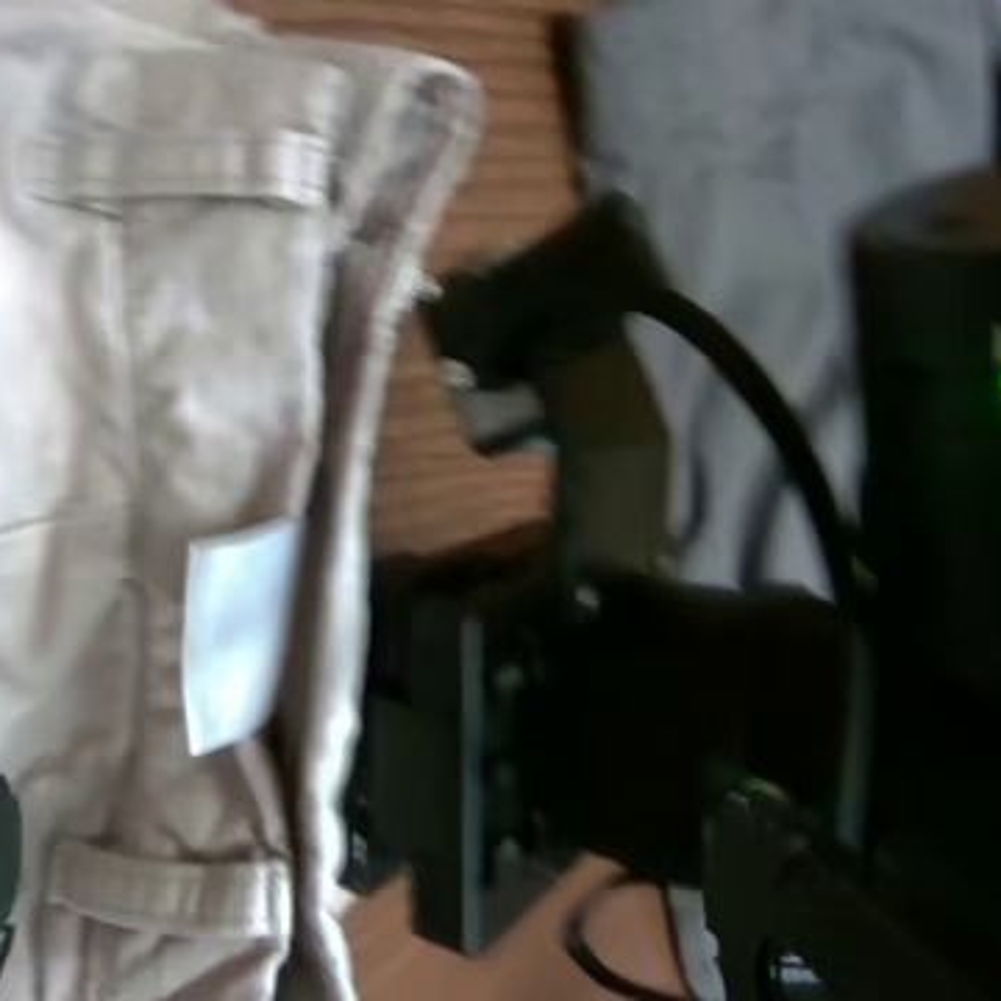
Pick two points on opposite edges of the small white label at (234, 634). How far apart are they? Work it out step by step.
Actual span ≈ 2.2 cm
Edges: (184, 629), (283, 640)
Span in pixels = √((283 - 184)² + (640 - 629)²) = 100 px
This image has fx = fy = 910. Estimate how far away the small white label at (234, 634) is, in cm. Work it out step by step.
Depth = focal length × actual span / span in pixels = 910 × 2.2 / 100 = 20.0 cm
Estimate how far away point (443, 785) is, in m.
0.154
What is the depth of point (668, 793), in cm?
15.4
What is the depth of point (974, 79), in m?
0.431
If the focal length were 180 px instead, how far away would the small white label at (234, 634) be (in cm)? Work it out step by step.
Depth = focal length × actual span / span in pixels = 180 × 2.2 / 100 = 4.0 cm
